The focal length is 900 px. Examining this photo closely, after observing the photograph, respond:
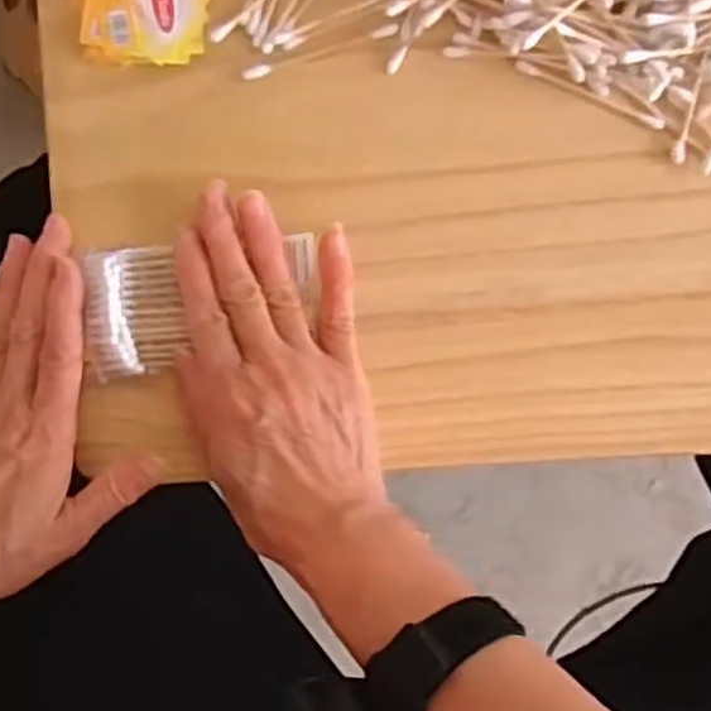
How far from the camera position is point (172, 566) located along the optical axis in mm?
500

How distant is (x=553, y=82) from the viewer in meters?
0.434

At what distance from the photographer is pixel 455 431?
42.9cm

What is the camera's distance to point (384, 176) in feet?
1.393

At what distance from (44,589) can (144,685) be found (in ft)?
0.261

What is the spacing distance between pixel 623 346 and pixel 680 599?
18.5 centimetres

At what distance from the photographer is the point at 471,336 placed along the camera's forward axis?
43.1 cm

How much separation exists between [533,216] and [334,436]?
137 millimetres

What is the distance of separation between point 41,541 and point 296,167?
203mm

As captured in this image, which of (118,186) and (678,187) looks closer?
(118,186)

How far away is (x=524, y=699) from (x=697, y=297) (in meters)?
0.218

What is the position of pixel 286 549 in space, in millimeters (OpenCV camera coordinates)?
(-30, 83, 372)

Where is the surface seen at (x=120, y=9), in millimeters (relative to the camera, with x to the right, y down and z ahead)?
(-105, -150, 402)

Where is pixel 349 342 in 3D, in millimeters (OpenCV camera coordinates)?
(-5, -4, 414)

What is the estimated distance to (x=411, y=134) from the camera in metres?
0.424

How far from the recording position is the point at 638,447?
441 millimetres

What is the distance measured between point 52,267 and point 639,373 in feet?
0.884

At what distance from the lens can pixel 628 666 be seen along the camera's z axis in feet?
1.704

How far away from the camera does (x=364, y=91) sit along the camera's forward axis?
1.385ft
